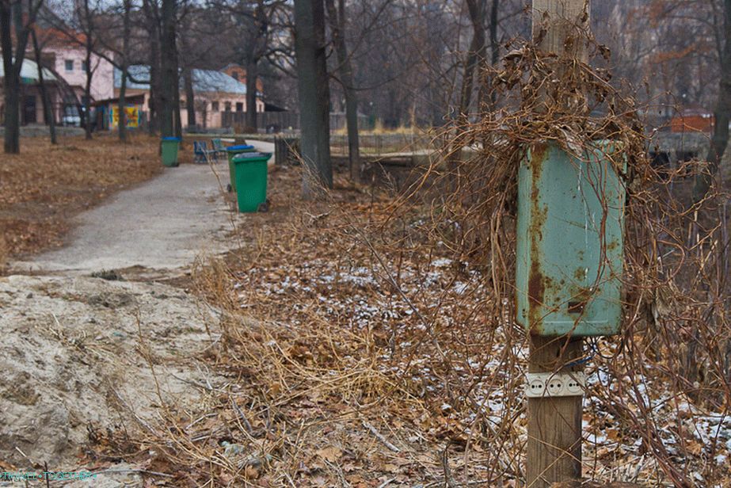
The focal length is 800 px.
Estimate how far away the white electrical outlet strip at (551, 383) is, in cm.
291.6
